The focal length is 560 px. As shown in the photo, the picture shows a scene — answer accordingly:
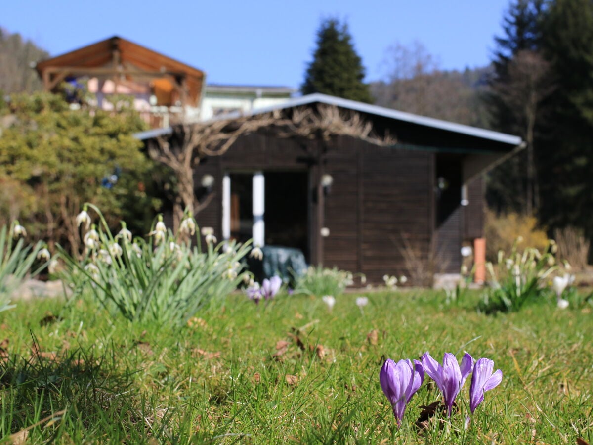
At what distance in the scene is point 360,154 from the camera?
1209 centimetres

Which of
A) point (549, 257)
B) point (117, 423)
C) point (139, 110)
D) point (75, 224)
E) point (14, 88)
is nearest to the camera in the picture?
point (117, 423)

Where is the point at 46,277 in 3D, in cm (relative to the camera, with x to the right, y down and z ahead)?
(-500, 110, 1119)

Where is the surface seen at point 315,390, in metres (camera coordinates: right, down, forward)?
(0.06, 0.55, 1.83)

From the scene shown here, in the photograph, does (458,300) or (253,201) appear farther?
(253,201)

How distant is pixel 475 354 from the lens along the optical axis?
249 centimetres

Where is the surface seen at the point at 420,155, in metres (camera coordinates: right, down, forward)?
(2.68, -1.45, 12.13)

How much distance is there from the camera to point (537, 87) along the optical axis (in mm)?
29469

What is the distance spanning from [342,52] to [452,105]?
24.7 ft

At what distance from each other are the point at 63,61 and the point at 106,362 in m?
19.2

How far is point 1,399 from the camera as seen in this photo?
1.68 meters

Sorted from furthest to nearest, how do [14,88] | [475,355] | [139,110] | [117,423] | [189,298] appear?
1. [14,88]
2. [139,110]
3. [189,298]
4. [475,355]
5. [117,423]

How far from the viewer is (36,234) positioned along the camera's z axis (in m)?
10.9

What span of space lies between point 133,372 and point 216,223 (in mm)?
9952

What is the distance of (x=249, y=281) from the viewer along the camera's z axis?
4090 mm

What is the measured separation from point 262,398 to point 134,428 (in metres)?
0.50

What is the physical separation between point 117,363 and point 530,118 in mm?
30444

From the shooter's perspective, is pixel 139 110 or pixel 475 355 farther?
pixel 139 110

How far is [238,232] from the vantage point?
39.3 ft

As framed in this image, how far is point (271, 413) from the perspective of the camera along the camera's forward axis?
1609 millimetres

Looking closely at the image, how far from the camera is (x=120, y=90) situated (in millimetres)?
21266

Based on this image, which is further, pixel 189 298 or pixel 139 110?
pixel 139 110

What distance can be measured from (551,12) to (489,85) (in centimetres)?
497
